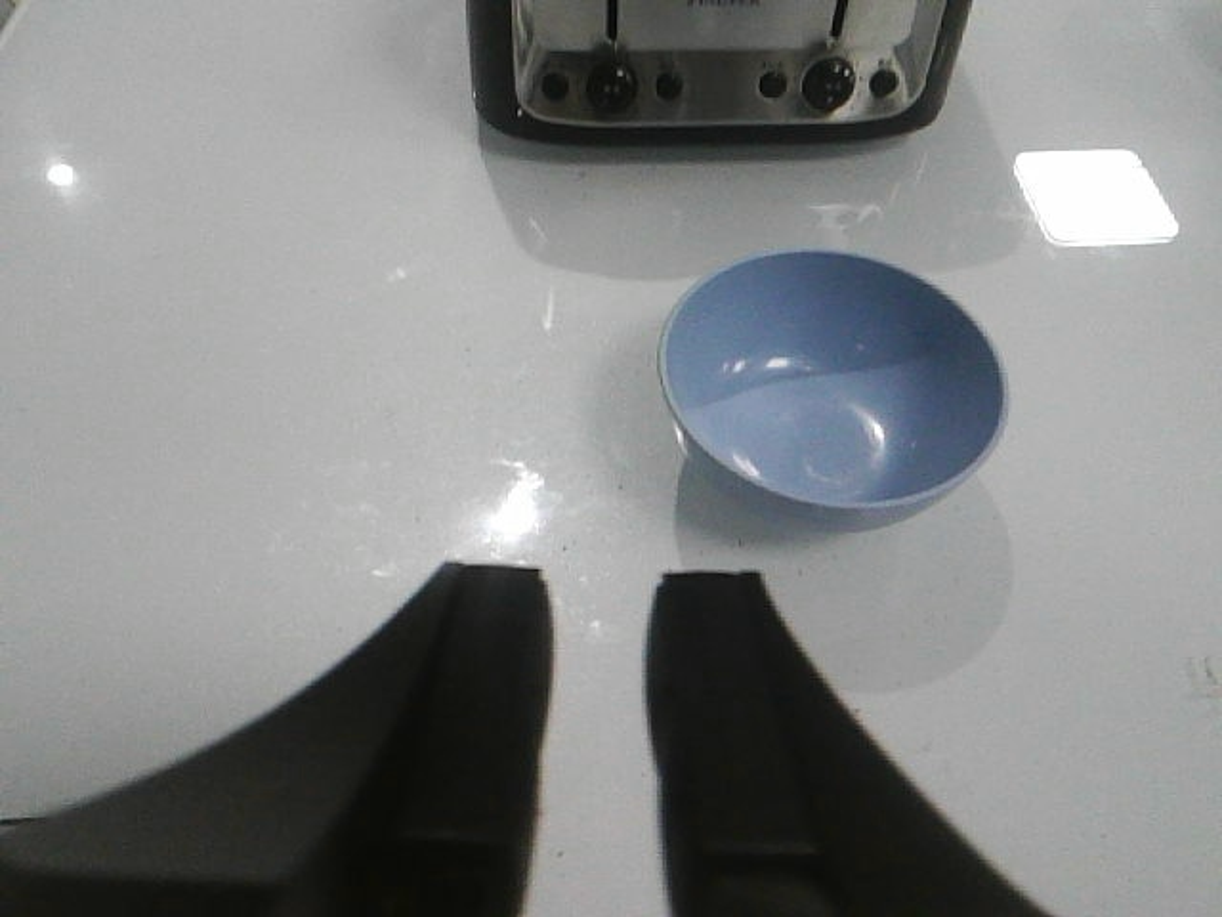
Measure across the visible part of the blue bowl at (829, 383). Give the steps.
Physical span ≈ 13.3 cm
Edge pixels: (672, 314), (990, 450)
Span in the image = √((990 − 672)² + (450 − 314)²) = 346 px
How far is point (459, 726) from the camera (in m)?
0.09
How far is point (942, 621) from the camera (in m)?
0.36
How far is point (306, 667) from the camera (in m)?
0.35
